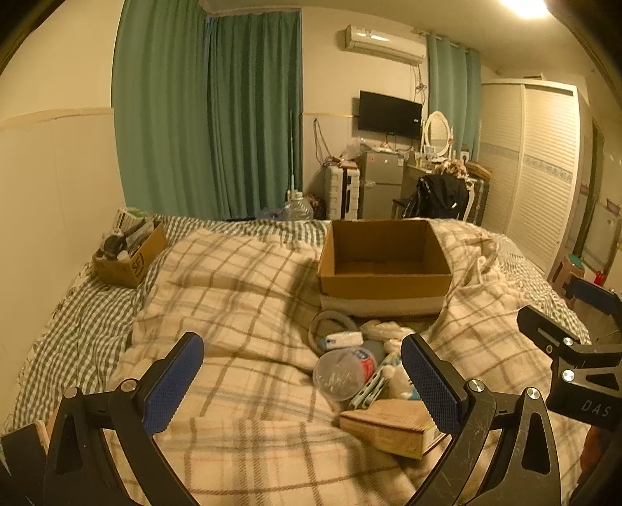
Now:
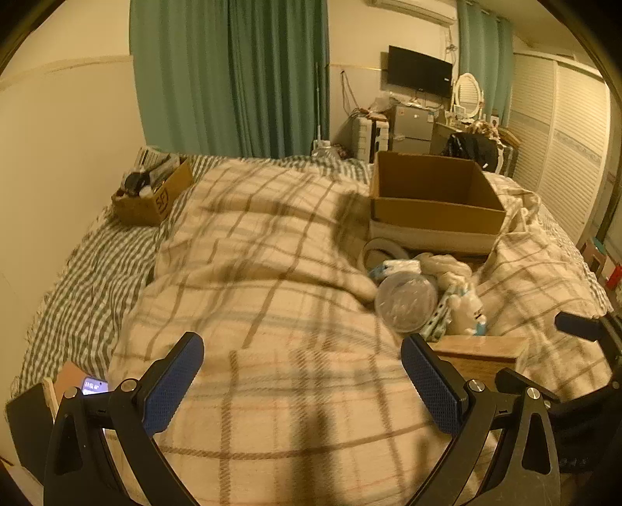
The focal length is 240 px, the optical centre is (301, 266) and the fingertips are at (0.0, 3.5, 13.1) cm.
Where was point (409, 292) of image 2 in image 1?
[344, 367]
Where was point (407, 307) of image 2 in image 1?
[342, 379]
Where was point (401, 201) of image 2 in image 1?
[345, 277]
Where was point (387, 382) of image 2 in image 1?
[313, 444]
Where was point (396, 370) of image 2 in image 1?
[323, 434]
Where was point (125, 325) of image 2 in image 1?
[109, 383]
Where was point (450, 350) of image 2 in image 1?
[374, 419]
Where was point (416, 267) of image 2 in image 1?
[359, 338]
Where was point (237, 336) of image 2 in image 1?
[196, 406]
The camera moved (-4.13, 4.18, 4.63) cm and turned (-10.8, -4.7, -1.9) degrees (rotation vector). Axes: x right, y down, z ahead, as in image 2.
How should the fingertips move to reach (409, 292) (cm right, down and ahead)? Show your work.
Same point in image 1: (344, 367)
Lens distortion: too large to triangulate
Depth by eye ≈ 22.0 cm
Right of the camera ≈ 10.7 cm
Down from the camera ≈ 2.6 cm
Offset = (right, down, depth) − fingertips = (10.7, 2.6, 22.0) − (0.0, 3.5, 13.1) = (10.7, -0.9, 8.9) cm
Would the fingertips close on that exact spot? no
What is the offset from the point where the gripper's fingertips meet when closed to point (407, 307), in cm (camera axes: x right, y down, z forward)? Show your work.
Same point in image 1: (342, 379)
Lens distortion: too large to triangulate
Depth by eye ≈ 22.0 cm
Right of the camera ≈ 10.5 cm
Down from the camera ≈ 4.1 cm
Offset = (right, down, depth) − fingertips = (10.5, 4.1, 22.0) − (0.0, 3.5, 13.1) = (10.5, 0.6, 8.9) cm
Would the fingertips close on that exact spot? no
